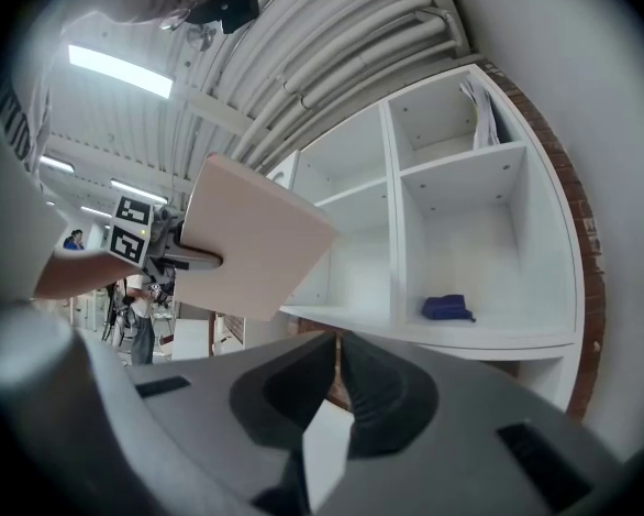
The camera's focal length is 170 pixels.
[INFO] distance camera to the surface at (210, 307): 31.9 cm
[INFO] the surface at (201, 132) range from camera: 152.3 cm
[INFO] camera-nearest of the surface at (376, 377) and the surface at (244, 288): the surface at (376, 377)
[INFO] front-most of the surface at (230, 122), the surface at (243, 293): the surface at (243, 293)
